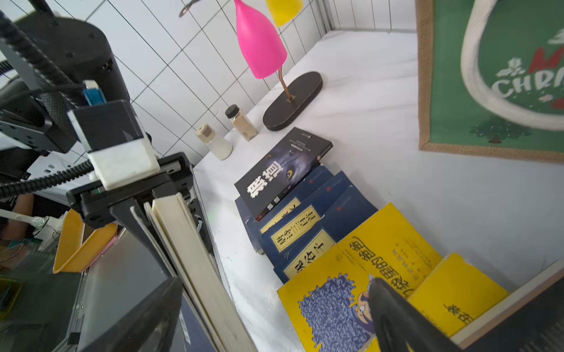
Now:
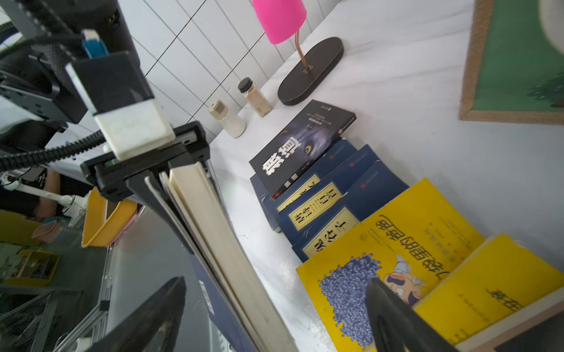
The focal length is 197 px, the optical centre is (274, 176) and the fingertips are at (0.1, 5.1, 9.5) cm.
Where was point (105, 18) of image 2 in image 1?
[99, 66]
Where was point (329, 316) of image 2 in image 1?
[308, 337]
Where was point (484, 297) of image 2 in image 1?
[442, 312]
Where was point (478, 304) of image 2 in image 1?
[437, 318]
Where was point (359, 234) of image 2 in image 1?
[335, 255]
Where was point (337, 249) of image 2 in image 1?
[316, 269]
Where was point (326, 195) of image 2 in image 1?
[306, 217]
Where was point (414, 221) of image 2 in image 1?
[383, 242]
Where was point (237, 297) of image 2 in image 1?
[208, 315]
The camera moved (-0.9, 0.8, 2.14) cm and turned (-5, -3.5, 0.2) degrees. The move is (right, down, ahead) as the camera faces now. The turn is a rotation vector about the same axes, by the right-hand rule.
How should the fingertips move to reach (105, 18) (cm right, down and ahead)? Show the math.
Match in image 1: (99, 66)
Lens distortion: small
Corrected for the turn = (99, 66) rotated by (5, 3.5, -0.2) degrees = (111, 49)
Parallax in y = 49 - 18 = 31 px
Pixels from centre = 49 - 176 = -127 px
Depth = (focal length * move down - pixels from centre * move ahead) / parallax = (197 * 0.8 - (-127) * 2.14) / 31 = (157.6 - (-271.78)) / 31 = 429.38 / 31 = 13.9 cm
Right of the camera ~ -11.9 cm
Down from the camera ~ -10.5 cm
From the fingertips = (right, down, depth) - fingertips = (-11.9, -10.5, 13.9) - (0.1, 5.1, 9.5) = (-12.0, -15.6, 4.4) cm
Would the fingertips close on that exact spot? no
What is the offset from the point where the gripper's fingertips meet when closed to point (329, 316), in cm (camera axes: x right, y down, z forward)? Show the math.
Match in image 1: (308, 337)
Lens distortion: small
Corrected for the turn = (308, 337) rotated by (5, 3.5, -0.2) degrees = (318, 312)
Parallax in x = 318 - 329 = -11 px
Pixels from centre = 318 - 274 = 44 px
Depth = (focal length * move right - pixels from centre * move ahead) / parallax = (197 * (-0.9) - 44 * 2.14) / (-11) = (-177.3 - 94.16) / (-11) = -271.46 / (-11) = 24.7 cm
Right of the camera ~ 6.9 cm
Down from the camera ~ 16.4 cm
From the fingertips = (right, down, depth) - fingertips = (6.9, 16.4, 24.7) - (0.1, 5.1, 9.5) = (6.8, 11.3, 15.2) cm
Would the fingertips close on that exact spot? no
